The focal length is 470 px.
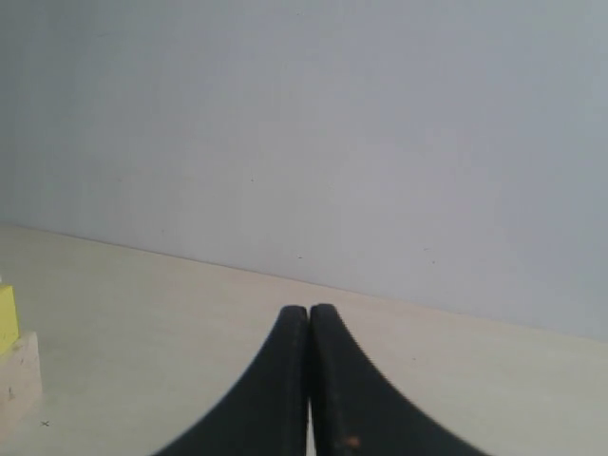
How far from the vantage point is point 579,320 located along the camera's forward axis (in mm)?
705

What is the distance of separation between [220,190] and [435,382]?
0.42 meters

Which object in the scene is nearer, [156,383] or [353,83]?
[156,383]

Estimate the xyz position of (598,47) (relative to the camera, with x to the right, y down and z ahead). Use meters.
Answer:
(0.364, -0.199, 0.582)

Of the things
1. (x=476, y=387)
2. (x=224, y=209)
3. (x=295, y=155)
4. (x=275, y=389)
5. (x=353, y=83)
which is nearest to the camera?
(x=275, y=389)

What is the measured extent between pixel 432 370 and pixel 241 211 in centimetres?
36.7

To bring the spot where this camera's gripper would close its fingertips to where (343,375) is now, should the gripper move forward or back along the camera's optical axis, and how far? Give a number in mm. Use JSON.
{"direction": "back", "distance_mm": 37}

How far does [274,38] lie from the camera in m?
0.66

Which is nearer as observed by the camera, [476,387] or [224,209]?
[476,387]

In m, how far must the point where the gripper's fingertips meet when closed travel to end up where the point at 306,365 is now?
0.02

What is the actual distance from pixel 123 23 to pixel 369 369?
0.73 m

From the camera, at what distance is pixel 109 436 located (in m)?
0.46

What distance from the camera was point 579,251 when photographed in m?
0.67

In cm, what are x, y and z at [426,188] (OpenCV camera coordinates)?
(18.0, -3.1, 68.3)

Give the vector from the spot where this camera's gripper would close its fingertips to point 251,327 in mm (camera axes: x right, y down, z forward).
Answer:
(-73, 129, 529)

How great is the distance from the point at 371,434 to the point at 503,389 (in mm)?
607

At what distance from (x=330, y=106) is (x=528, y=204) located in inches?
12.25

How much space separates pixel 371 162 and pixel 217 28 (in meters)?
0.29

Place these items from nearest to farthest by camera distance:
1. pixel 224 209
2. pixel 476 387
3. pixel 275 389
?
pixel 275 389 → pixel 476 387 → pixel 224 209

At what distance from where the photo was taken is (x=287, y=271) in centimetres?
77.9

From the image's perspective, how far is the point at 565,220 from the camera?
0.66 m

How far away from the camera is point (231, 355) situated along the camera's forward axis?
58.9 cm

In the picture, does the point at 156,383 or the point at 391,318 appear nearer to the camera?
the point at 156,383

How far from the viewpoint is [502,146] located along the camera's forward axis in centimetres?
64.3

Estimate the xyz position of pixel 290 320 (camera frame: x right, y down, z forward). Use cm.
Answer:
(-0.3, 2.5, 10.5)

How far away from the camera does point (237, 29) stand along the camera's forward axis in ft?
2.17

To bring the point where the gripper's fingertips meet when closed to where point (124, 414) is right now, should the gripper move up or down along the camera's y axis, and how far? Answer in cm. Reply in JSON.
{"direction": "down", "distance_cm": 17.7}
